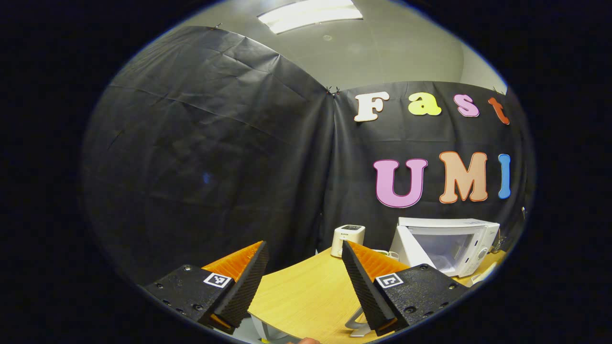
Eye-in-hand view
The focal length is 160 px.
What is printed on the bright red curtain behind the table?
The curtain is black, not red, with colourful letters on it.
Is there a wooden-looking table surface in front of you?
Yes, a yellowish wooden-looking table is in front of you.
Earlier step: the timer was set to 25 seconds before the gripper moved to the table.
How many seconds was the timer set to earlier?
25 seconds
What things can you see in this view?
I can see my two gripper fingers, a table, a white microwave-like appliance, a smaller white device, black curtains, colourful letters and a ceiling light.
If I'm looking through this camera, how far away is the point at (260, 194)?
0.601 metres
